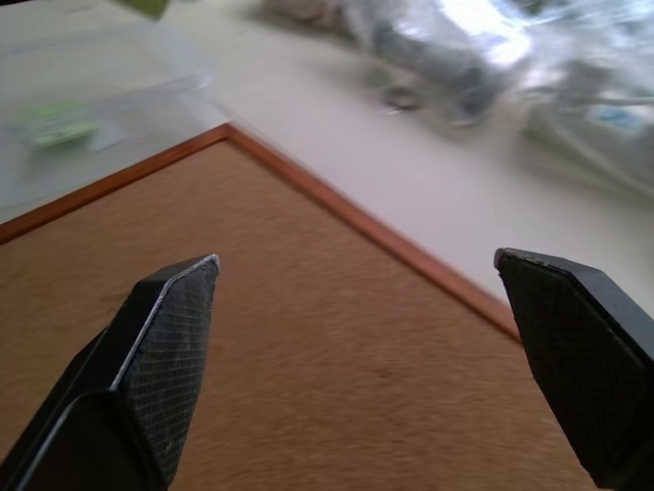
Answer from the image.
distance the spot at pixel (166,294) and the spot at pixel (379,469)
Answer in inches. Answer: 6.3 inches
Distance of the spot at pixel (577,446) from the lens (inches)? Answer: 2.8 inches
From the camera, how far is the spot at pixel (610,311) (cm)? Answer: 6.4 centimeters
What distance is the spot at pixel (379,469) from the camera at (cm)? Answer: 18.8 centimeters
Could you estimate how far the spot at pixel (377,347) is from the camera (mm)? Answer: 230 millimeters
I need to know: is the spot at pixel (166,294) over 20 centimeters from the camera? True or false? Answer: false
